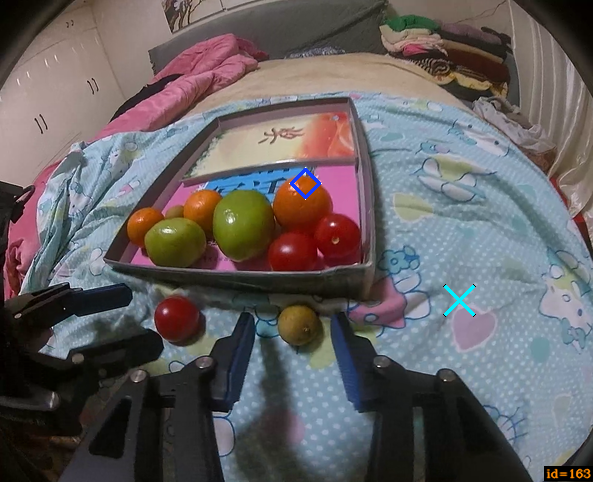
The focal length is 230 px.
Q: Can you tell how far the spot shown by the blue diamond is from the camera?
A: approximately 14.0 cm
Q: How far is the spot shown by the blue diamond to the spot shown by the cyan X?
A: approximately 12.4 cm
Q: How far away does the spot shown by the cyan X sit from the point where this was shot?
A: approximately 11.3 cm
